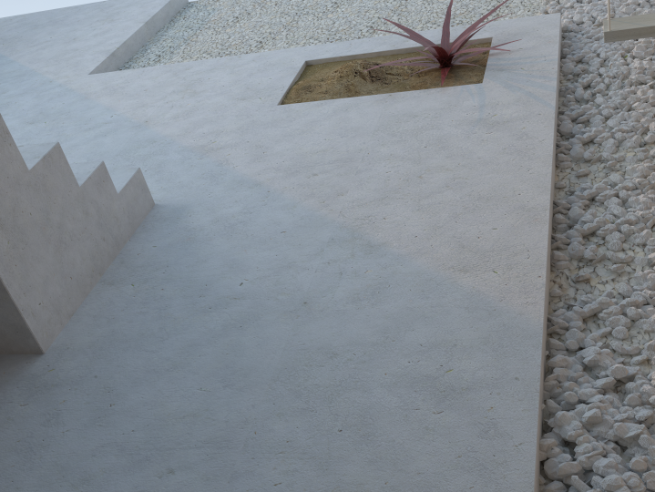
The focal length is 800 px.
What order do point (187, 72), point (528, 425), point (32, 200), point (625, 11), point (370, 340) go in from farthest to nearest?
point (187, 72), point (625, 11), point (32, 200), point (370, 340), point (528, 425)

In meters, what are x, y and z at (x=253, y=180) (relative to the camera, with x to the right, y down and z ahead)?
(-0.31, -0.27, 3.43)

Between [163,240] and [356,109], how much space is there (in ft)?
3.82

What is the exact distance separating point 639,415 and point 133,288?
5.85 feet

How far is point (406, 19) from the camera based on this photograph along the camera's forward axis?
4980 mm

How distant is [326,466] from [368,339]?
486 millimetres

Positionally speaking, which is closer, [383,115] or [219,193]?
[219,193]

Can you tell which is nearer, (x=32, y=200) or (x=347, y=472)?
(x=347, y=472)

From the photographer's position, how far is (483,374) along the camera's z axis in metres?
2.17

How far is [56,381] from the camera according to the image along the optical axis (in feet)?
8.48

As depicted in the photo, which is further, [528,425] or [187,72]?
[187,72]

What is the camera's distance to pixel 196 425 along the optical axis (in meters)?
2.27

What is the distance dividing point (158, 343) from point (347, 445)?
2.77ft

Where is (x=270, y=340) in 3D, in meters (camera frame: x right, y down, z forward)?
(-0.18, 0.30, 2.51)

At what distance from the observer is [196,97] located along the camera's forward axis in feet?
14.4

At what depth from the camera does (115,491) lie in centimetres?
213

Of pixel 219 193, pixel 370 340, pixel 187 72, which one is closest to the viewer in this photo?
pixel 370 340

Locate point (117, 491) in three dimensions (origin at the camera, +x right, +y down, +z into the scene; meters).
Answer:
(-0.56, 0.65, 2.13)

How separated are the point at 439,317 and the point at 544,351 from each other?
0.33 m

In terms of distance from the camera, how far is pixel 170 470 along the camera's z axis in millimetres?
2143

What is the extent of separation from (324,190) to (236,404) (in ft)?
3.83

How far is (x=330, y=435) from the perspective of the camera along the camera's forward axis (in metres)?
2.11

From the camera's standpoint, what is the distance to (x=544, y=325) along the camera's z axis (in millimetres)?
2300
